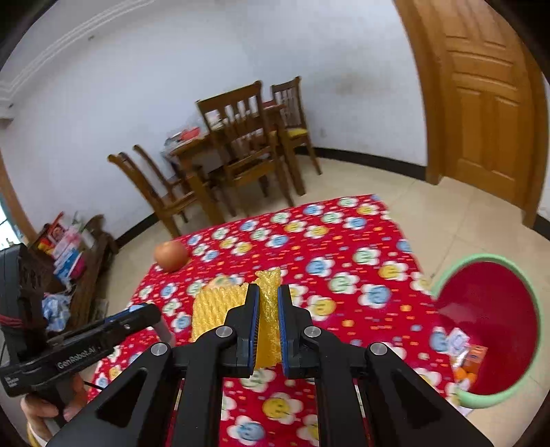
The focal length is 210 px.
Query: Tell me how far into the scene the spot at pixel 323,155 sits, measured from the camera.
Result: Roughly 2.162 m.
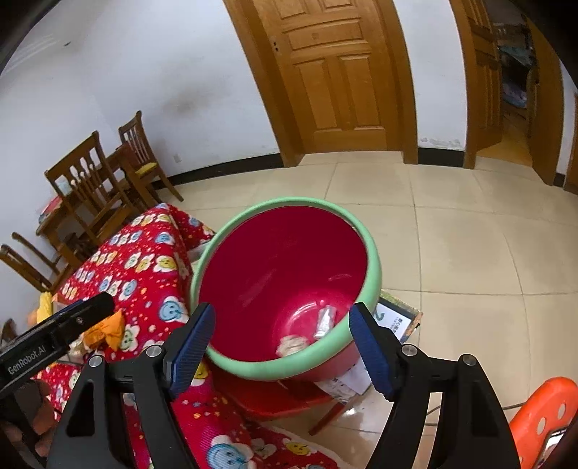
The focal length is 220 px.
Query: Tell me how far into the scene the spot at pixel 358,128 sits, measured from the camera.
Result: Roughly 1.403 m.
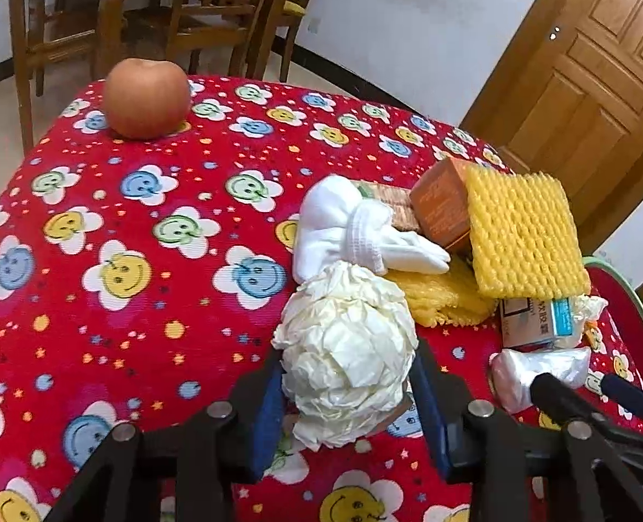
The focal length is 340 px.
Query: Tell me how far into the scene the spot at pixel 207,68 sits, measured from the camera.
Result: Roughly 1.546 m.
